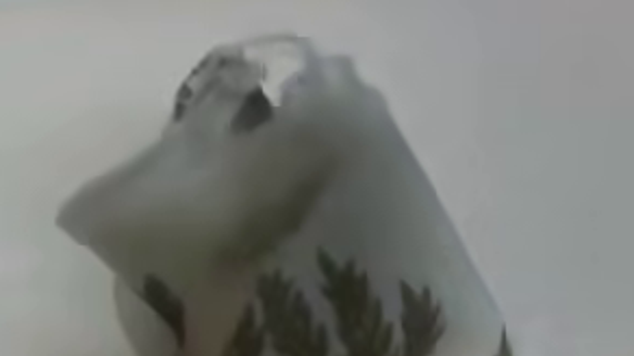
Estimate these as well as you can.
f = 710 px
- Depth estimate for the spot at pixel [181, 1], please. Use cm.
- 34.1 centimeters.
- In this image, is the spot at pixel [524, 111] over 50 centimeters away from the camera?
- No.
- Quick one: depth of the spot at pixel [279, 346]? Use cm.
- 9.4 centimeters.
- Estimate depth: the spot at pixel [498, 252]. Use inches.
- 18.6 inches.
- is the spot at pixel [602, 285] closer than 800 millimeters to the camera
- Yes.
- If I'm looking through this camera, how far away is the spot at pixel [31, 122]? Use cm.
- 36.8 centimeters.
